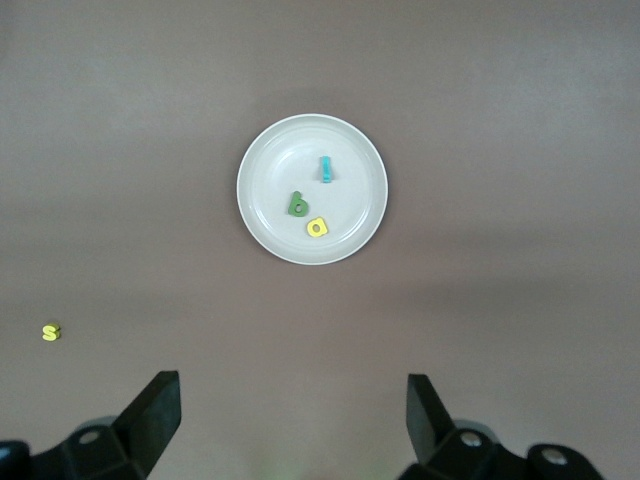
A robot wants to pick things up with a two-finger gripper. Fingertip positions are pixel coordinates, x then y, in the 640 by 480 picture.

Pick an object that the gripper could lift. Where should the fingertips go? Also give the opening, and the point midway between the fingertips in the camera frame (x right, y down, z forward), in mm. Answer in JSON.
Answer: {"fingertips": [[314, 211], [343, 261]], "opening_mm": 82, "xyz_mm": [9, -7, 540]}

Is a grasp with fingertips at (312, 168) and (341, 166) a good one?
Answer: Yes

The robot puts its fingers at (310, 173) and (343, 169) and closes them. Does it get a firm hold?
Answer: Yes

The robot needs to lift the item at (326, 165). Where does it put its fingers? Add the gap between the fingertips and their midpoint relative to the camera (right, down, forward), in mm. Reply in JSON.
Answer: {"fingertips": [[314, 169], [339, 169]], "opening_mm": 33, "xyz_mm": [6, -96, 520]}

